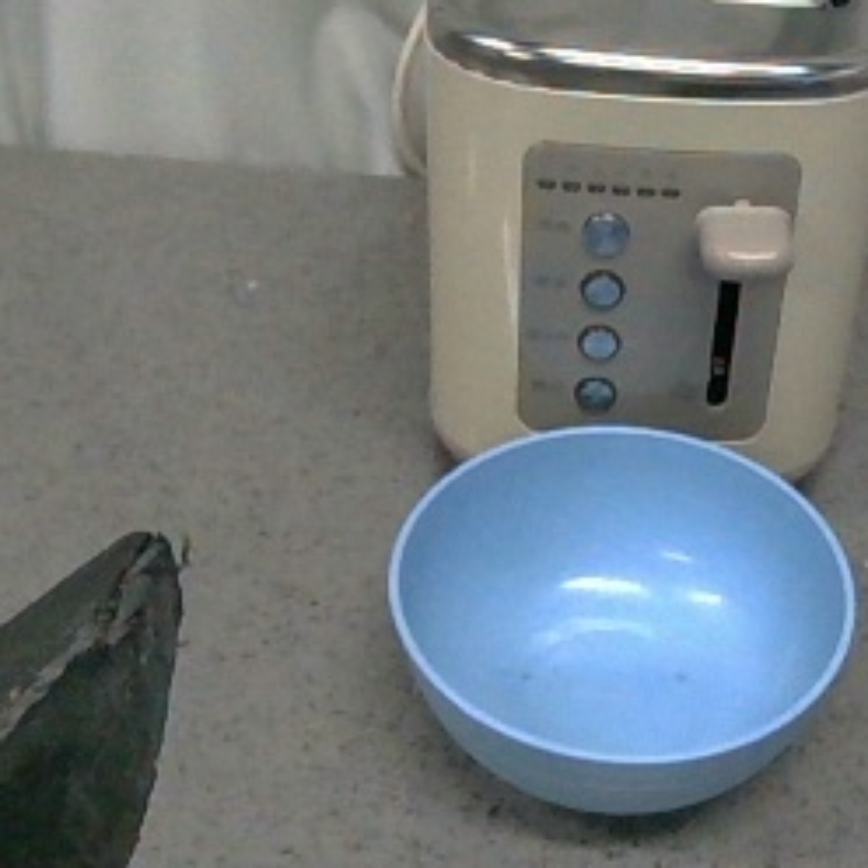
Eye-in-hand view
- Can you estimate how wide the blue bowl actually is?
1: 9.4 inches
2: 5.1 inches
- 2
